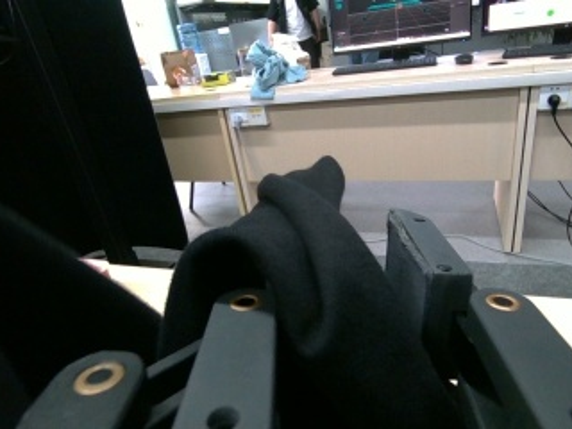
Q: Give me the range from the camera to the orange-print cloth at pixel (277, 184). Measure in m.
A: No orange-print cloth in this image
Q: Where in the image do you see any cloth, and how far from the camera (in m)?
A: (295, 269), 0.07 m
